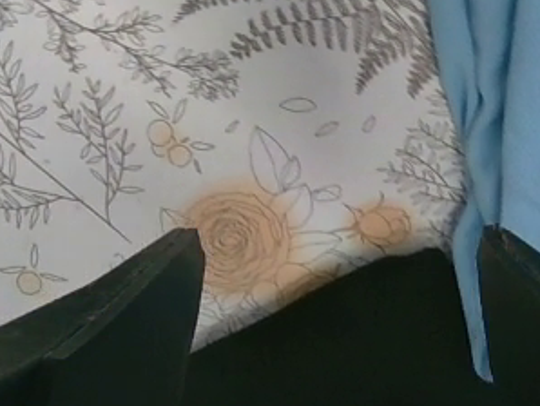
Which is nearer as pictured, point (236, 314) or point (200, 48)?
point (200, 48)

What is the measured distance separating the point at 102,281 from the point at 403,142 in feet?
0.530

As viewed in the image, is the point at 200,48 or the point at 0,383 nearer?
the point at 0,383

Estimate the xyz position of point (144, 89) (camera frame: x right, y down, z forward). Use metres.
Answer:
(-0.043, -0.040, 0.251)

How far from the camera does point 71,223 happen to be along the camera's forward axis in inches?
10.57

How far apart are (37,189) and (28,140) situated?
0.018 meters

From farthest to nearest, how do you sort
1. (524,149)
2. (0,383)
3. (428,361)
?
(428,361) → (524,149) → (0,383)

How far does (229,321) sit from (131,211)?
5.6 cm

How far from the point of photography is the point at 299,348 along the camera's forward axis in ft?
0.880

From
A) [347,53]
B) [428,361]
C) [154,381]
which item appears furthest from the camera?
[428,361]

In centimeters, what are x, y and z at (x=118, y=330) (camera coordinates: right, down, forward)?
(-2.0, 1.7, 9.8)

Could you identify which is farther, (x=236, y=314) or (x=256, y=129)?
(x=236, y=314)

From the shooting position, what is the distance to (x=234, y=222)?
26.6cm

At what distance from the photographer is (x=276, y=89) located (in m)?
0.249

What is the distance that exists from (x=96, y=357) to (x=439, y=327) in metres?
0.190

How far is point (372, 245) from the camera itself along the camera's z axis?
0.875 feet

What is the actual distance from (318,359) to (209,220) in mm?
65

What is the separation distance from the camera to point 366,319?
0.859 feet

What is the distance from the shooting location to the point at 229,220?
0.872ft

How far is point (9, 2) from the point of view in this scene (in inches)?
9.57

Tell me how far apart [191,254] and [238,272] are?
0.443 feet

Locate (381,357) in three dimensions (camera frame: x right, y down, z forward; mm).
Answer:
(42, 57, 265)

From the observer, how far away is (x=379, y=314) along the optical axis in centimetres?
26.1
